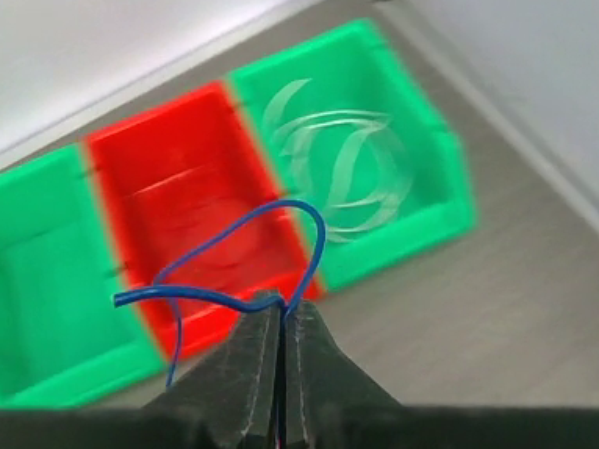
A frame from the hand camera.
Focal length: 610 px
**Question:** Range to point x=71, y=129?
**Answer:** 591 mm

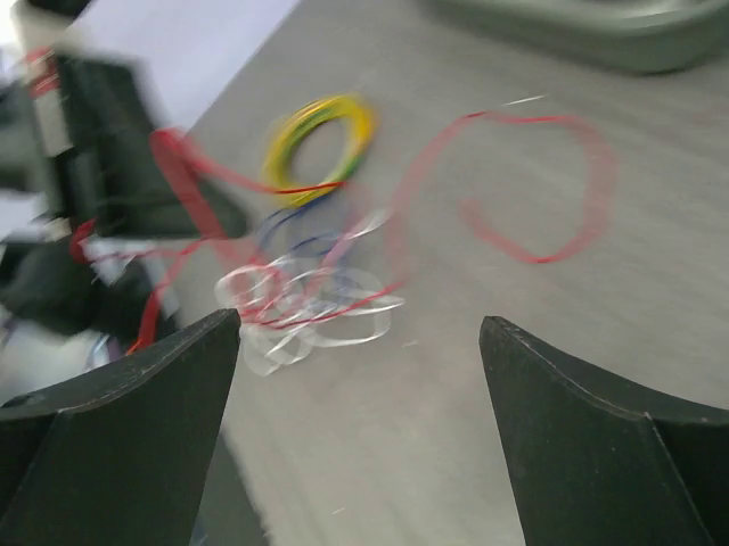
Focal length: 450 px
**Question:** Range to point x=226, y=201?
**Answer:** 264 mm

